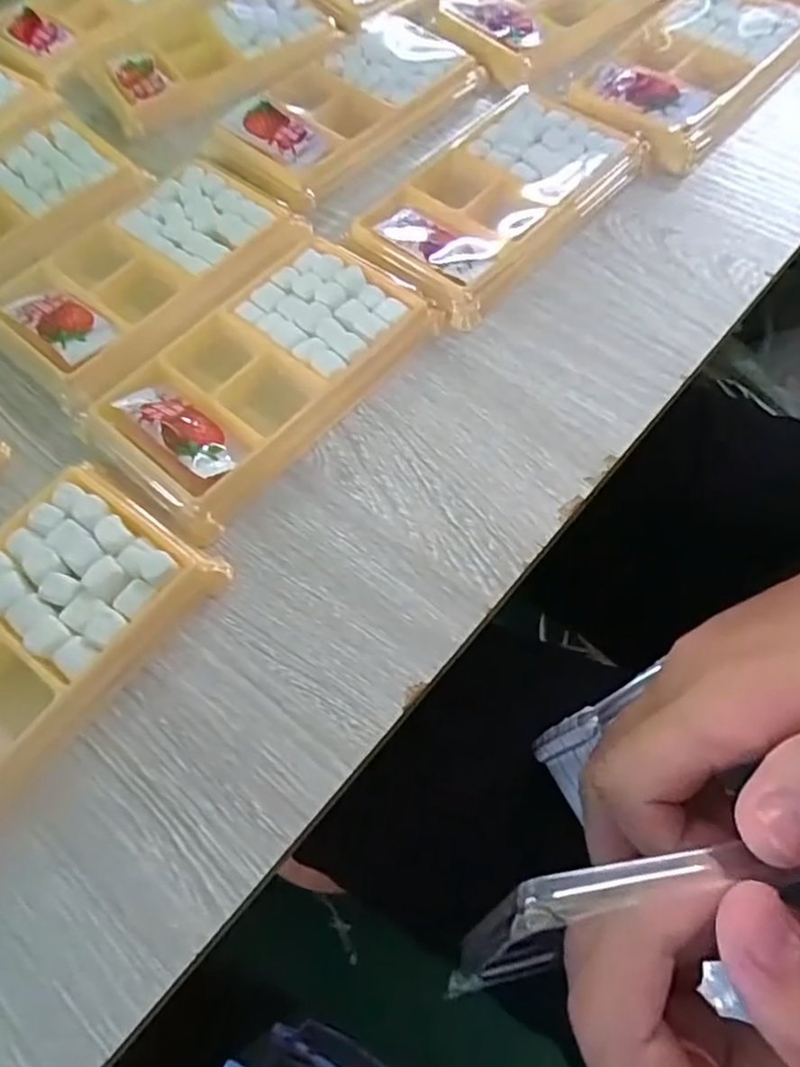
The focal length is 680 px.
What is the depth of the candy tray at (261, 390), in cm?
27.2
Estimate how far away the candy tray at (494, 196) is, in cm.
30.7
